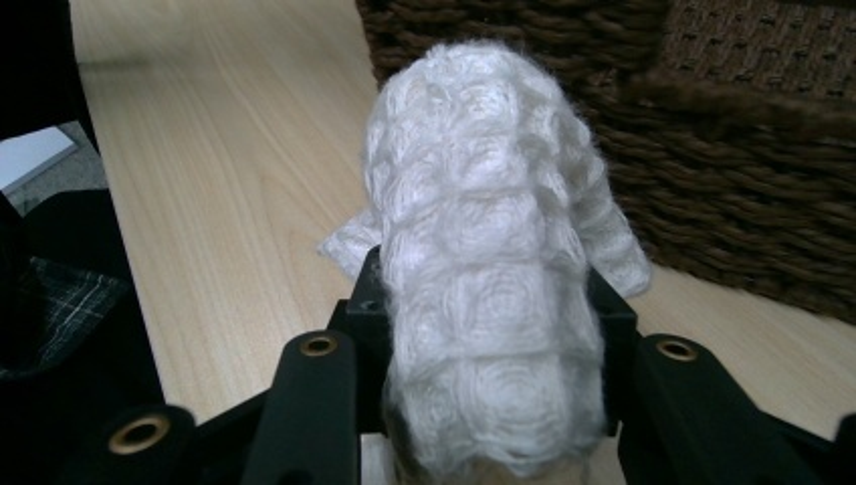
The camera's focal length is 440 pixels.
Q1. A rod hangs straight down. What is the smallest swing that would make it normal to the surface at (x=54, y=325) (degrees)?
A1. 9

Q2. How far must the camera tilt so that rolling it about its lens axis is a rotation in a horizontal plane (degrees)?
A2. 35

